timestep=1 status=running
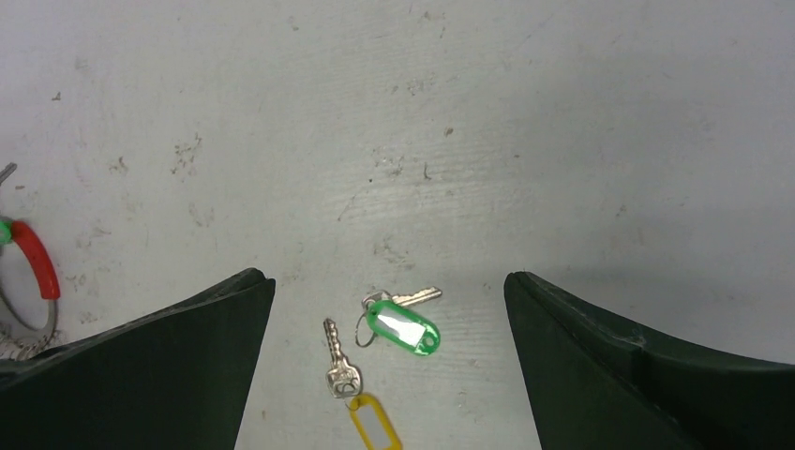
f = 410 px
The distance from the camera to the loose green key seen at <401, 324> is 10.0 inches.
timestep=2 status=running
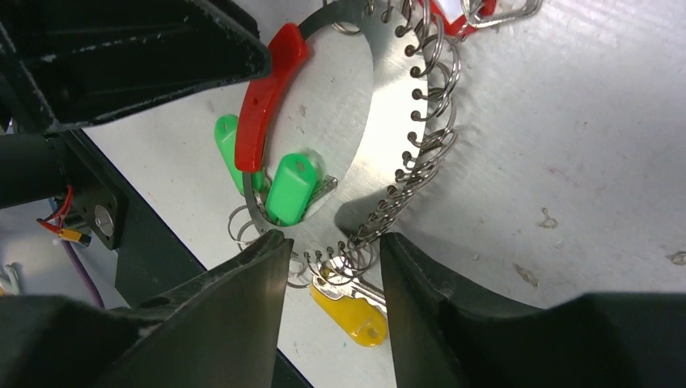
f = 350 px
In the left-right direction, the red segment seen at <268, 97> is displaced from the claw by 1.3 inches to the left.
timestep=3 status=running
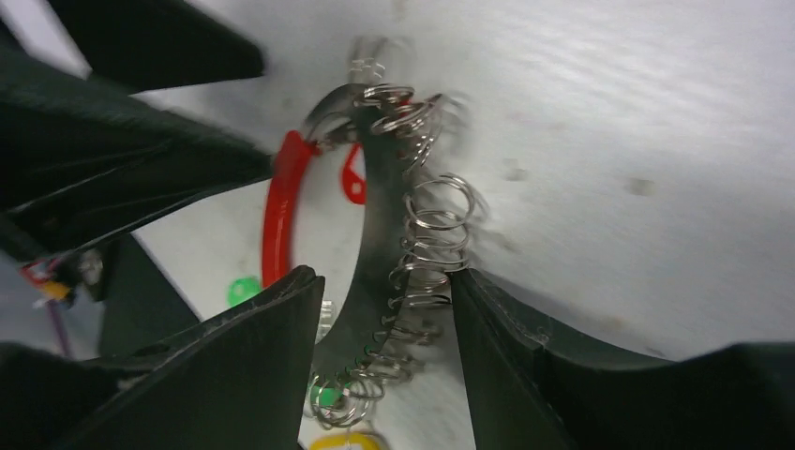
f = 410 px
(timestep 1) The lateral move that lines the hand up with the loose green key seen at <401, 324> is 0.3 inches to the right.
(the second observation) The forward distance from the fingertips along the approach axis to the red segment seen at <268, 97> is 2.6 inches.
